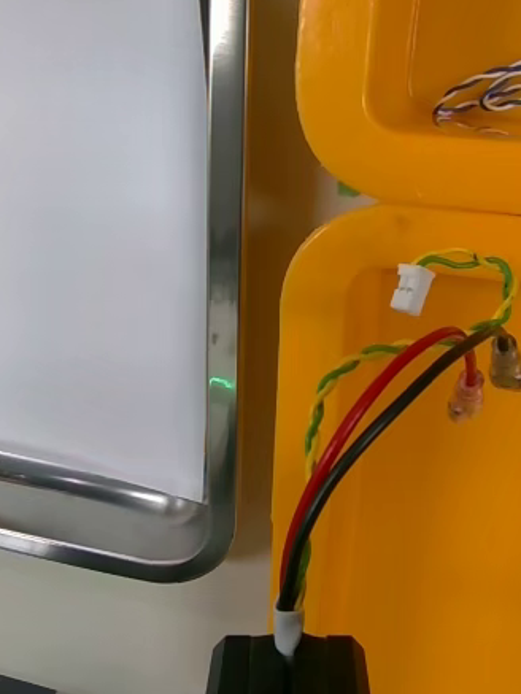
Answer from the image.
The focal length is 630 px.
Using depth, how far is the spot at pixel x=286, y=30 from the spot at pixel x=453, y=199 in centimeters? 9.8
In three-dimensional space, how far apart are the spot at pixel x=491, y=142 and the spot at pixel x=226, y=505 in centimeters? 15.7
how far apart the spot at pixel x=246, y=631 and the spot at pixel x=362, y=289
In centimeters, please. 20.4
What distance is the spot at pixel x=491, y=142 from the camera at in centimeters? 13.2
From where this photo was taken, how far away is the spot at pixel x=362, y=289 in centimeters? 16.1
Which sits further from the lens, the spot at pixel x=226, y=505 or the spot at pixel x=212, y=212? spot at pixel x=226, y=505
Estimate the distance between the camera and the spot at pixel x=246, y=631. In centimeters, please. 29.5
